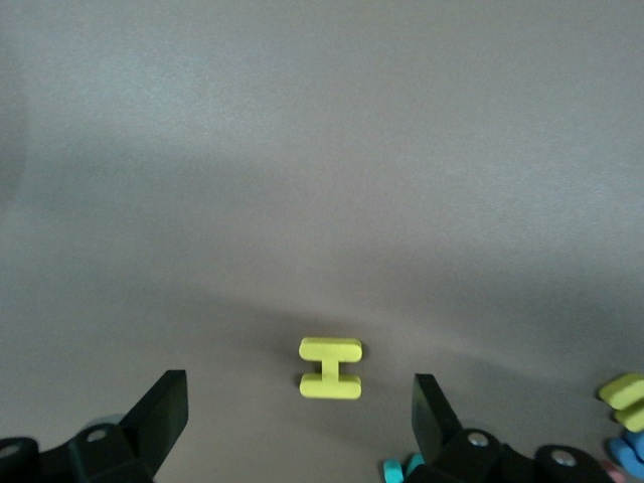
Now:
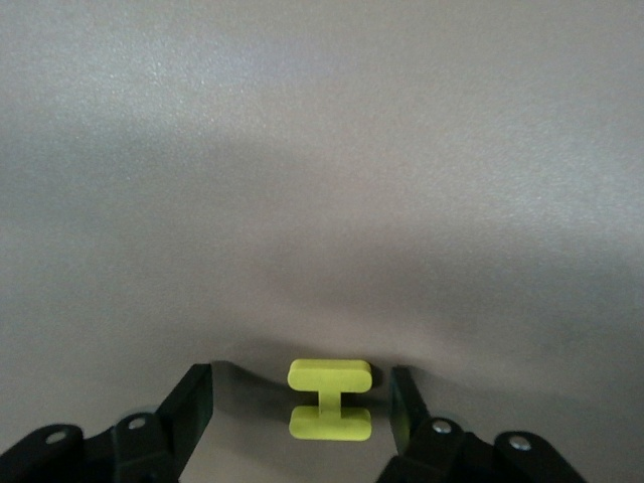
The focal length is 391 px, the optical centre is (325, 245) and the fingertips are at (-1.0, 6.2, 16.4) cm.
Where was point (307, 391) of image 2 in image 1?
[313, 361]
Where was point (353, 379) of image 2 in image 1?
[348, 352]
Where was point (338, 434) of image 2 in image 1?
[336, 393]
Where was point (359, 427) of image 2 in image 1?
[352, 388]
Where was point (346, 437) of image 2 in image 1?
[342, 396]
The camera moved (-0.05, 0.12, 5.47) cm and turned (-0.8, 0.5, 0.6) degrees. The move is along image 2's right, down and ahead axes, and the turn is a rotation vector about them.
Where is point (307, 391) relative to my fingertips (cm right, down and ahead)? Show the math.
In image 1: (313, 361)
Lens distortion: small
Corrected for the turn = (313, 361) rotated by (0.8, -0.5, -0.6) degrees = (311, 355)
Parallax in y = 355 - 391 = -36 px
Pixels from centre = 355 - 245 = 110 px
Depth = (focal length · move down - pixels from centre · move ahead) / parallax = (391 · 0.12 - 110 · 5.47) / (-36) = (46.92 - 601.7) / (-36) = -554.78 / (-36) = 15.4 cm
Right of the camera = (x - centre x) · depth / focal length = (307 - 325) · 15.4 / 391 = -0.7 cm
Down from the camera = (y - centre y) · depth / focal length = (391 - 245) · 15.4 / 391 = 5.8 cm
From the fingertips = (right, down, depth) - fingertips = (-0.7, 5.8, 15.4) - (-1.0, 6.2, 16.4) = (0.3, -0.4, -1.0) cm
Would closing now pinch that exact spot? yes
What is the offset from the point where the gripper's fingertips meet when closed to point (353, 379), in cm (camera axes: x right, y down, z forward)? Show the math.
In image 1: (348, 352)
Lens distortion: small
Corrected for the turn = (348, 352) rotated by (0.8, -0.5, -0.6) degrees = (346, 346)
Parallax in y = 346 - 379 = -33 px
Pixels from centre = 346 - 245 = 101 px
Depth = (focal length · move down - pixels from centre · move ahead) / parallax = (391 · 0.12 - 101 · 5.47) / (-33) = (46.92 - 552.47) / (-33) = -505.55 / (-33) = 15.3 cm
Right of the camera = (x - centre x) · depth / focal length = (353 - 325) · 15.3 / 391 = 1.1 cm
Down from the camera = (y - centre y) · depth / focal length = (379 - 245) · 15.3 / 391 = 5.2 cm
From the fingertips = (right, down, depth) - fingertips = (1.1, 5.2, 15.3) - (-1.0, 6.2, 16.4) = (2.1, -1.0, -1.1) cm
Would closing now pinch that exact spot? maybe
